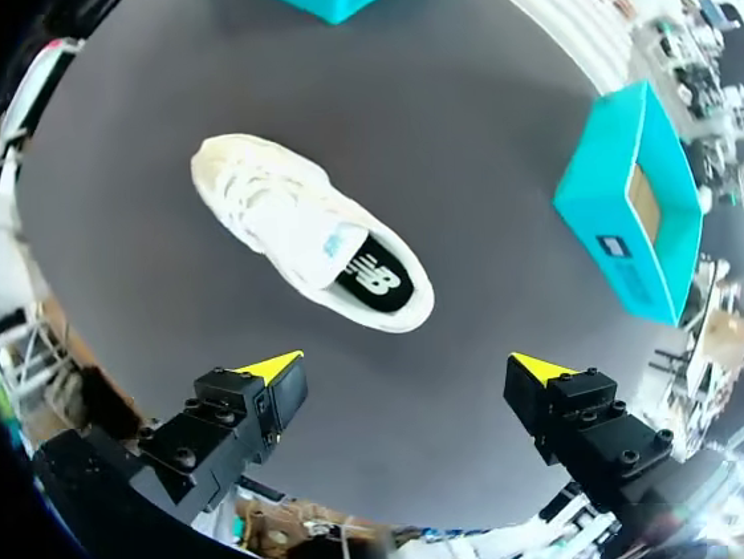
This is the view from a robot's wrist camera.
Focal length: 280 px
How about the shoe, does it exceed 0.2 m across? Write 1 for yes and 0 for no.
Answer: 0
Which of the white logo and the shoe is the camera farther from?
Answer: the white logo
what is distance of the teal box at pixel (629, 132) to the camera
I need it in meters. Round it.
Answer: 0.28 m
